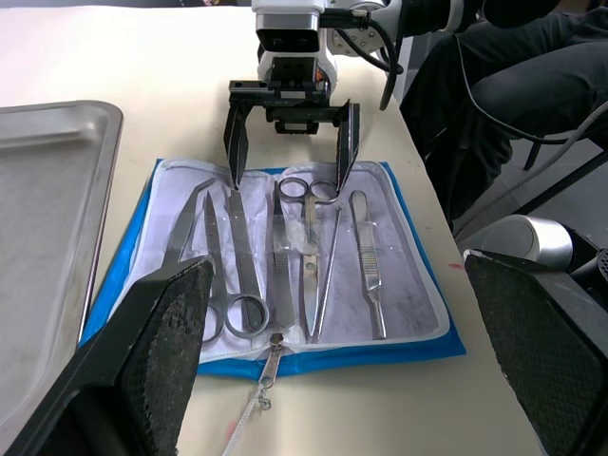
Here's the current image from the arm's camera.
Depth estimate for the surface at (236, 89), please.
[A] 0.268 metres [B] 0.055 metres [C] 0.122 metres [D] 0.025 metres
A
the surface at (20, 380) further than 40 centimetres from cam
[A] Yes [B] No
B
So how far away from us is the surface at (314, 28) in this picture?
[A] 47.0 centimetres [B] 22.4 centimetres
B
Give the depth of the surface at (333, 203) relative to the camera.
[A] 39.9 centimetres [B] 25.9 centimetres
B
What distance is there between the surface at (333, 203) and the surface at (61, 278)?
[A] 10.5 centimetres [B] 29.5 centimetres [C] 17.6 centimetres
C
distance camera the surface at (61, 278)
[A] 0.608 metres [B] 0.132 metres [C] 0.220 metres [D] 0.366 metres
C
